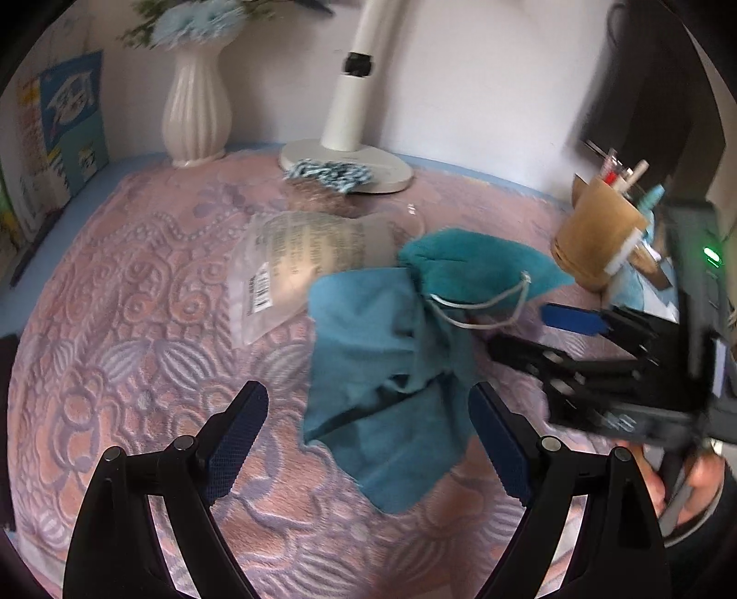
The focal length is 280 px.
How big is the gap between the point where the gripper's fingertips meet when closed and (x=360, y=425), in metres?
0.021

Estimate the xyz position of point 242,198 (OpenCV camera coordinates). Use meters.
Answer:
(-0.109, -0.096, 0.220)

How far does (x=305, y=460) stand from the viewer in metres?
0.114

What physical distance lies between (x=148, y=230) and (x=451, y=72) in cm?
44.0

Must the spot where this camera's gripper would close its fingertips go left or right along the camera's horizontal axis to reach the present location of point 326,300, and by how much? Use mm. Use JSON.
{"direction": "left", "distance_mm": 19}

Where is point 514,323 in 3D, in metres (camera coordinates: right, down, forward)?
(0.116, 0.012, 0.198)

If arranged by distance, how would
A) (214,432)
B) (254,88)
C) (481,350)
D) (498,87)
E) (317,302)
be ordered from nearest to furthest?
1. (214,432)
2. (317,302)
3. (481,350)
4. (254,88)
5. (498,87)

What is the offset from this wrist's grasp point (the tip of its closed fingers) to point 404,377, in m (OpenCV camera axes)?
(0.020, 0.000, 0.008)

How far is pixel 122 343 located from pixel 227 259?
0.302ft

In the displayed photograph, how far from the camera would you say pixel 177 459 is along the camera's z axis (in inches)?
2.40

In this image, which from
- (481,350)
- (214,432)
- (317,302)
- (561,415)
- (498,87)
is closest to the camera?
(214,432)

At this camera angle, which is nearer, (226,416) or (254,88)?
(226,416)

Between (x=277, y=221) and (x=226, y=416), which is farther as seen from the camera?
(x=277, y=221)

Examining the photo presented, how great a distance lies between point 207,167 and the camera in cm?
25.6

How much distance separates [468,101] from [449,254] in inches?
13.85

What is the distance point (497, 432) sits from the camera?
3.14 inches

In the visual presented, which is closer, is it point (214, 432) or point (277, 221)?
point (214, 432)

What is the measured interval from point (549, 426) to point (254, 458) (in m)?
0.176

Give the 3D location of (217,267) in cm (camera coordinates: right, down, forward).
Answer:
(-10.0, -2.7, 17.1)

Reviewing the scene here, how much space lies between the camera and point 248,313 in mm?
141

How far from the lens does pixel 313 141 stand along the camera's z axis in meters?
0.320

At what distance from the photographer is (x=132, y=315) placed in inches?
5.12

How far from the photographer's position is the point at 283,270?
0.135m

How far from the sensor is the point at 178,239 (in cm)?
17.7

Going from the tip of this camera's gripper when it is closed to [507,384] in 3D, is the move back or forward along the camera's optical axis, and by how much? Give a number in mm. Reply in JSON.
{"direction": "forward", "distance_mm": 31}

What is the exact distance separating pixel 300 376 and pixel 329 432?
35 mm

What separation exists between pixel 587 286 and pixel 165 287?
16.19 inches
